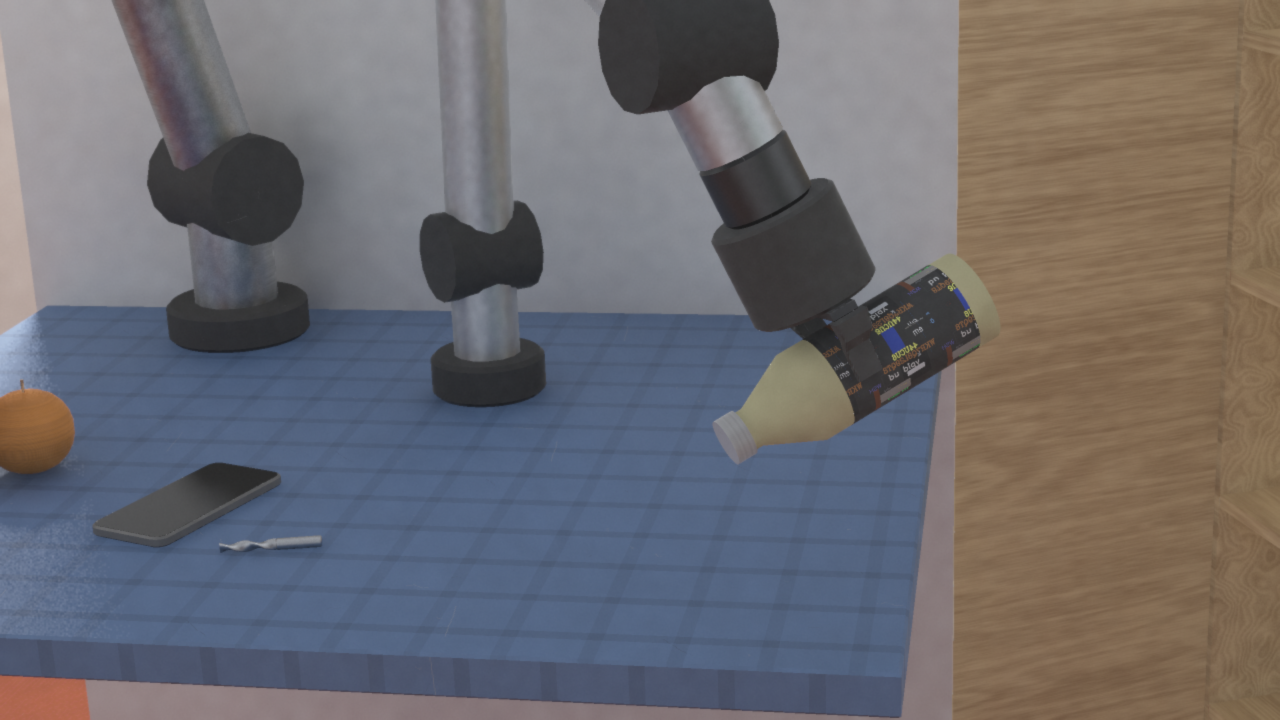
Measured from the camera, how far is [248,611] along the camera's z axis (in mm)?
1355

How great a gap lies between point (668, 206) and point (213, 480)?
0.564 meters

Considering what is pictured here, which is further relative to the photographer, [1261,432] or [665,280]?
[1261,432]

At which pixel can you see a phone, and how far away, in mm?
(186, 504), 1520 mm

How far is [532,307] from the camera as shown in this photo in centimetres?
199.6

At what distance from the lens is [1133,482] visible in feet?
7.035

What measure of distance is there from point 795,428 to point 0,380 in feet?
2.954

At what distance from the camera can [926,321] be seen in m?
1.252

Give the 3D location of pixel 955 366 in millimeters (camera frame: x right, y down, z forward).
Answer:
(297, 6, 1952)

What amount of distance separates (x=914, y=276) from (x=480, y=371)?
540 mm

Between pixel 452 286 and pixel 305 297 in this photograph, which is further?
pixel 305 297

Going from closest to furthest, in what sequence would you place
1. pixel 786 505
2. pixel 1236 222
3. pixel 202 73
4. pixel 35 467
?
pixel 786 505 → pixel 35 467 → pixel 202 73 → pixel 1236 222

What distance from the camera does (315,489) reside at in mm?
1563

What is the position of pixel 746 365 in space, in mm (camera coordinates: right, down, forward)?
(93, 5, 1813)

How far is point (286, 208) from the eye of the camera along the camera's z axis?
1908 millimetres

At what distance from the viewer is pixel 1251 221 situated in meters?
2.095

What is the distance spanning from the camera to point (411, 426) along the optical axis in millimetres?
1692

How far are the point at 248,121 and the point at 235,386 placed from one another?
30.9 cm
